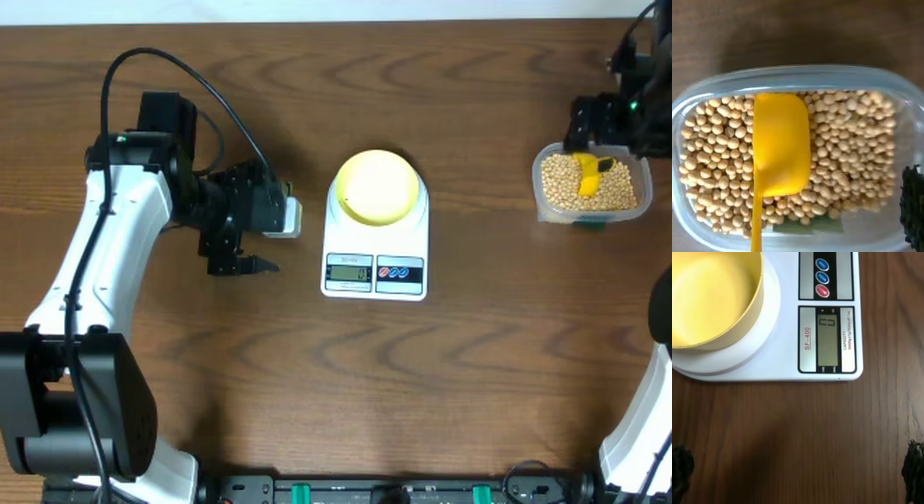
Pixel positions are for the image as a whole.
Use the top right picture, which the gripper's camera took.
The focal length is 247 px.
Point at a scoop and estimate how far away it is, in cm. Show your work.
Pixel: (780, 153)
Endpoints: (753, 172), (810, 173)
Apparent size = √((810 - 753)² + (173 - 172)²) = 57 px
Actual size ≈ 3.3 cm
Depth = focal length × actual size / apparent size = 247 × 3.3 / 57 = 14.3 cm
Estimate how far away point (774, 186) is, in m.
0.135
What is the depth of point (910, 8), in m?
0.174
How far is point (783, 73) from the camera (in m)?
0.130
